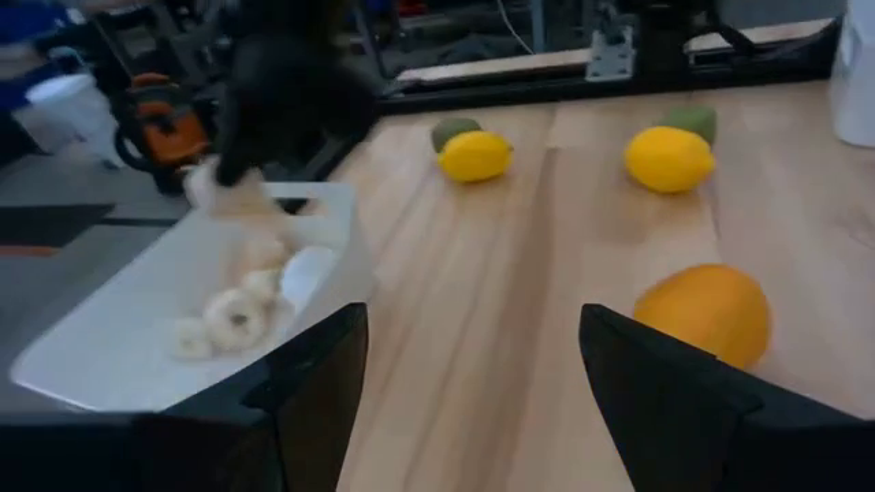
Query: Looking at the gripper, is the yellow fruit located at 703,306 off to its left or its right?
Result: I'd say right.
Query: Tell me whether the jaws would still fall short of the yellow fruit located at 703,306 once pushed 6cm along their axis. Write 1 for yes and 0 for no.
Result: 1
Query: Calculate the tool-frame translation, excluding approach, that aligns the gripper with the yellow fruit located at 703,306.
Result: You'd move 11.7cm right and 4.3cm down.
